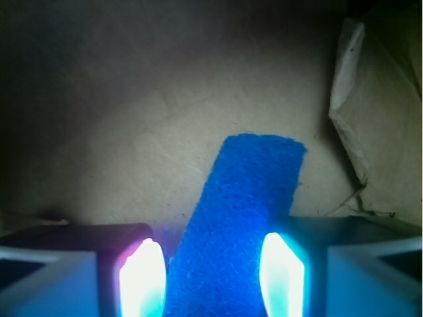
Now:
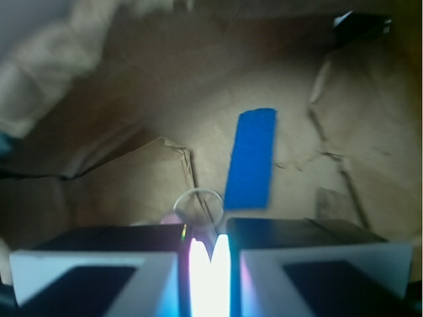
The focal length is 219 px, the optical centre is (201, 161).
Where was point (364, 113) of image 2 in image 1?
[413, 128]
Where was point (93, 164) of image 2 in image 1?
out of view
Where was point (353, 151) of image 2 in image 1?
[407, 201]
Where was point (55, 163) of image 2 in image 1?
out of view
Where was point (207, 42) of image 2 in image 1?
out of view
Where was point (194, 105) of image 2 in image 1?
[91, 126]
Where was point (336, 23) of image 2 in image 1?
out of view
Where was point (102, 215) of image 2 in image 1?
out of view
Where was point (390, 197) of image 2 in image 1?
out of view
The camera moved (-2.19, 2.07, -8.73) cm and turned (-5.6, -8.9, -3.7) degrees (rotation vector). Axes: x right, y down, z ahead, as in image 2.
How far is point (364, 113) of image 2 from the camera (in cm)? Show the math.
Match in image 1: (413, 128)
Lens distortion: too large to triangulate
Depth ≈ 15.0 cm
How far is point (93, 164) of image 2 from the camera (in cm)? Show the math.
Match in image 1: out of view, so can't triangulate
Depth ≈ 17.5 cm
